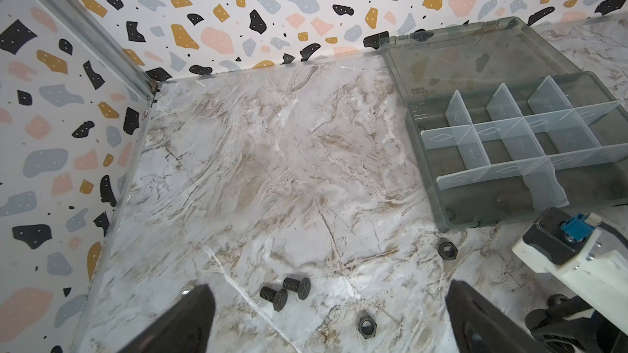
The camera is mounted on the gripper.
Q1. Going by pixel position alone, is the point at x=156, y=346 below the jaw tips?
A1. Yes.

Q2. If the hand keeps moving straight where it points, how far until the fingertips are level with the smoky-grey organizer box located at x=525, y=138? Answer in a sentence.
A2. I'd say 25.4 cm.

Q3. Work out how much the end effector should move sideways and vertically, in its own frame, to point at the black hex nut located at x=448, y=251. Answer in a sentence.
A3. The alignment correction needed for the black hex nut located at x=448, y=251 in the tool frame is 16.1 cm to the right and 15.8 cm down.

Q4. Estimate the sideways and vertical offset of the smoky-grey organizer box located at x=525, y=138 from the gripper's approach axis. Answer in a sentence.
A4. The gripper should go 28.1 cm to the right and 3.4 cm down.

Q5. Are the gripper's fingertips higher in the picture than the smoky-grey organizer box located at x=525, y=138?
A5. No.

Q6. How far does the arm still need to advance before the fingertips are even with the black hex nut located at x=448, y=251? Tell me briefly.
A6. 17.6 cm.

